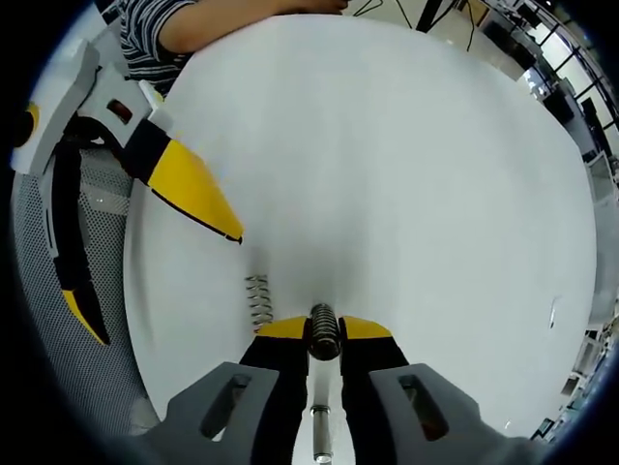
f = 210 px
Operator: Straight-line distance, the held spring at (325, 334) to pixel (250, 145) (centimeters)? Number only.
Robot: 14.4
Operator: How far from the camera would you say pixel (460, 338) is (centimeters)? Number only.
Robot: 12.8
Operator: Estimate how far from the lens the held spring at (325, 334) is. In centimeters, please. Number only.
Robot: 9.1
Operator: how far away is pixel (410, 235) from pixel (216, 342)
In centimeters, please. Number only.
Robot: 16.9
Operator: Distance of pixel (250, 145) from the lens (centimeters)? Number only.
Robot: 14.9
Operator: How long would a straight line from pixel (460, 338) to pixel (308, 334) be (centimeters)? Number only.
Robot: 14.4
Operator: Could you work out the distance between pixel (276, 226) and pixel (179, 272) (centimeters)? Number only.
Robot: 8.9
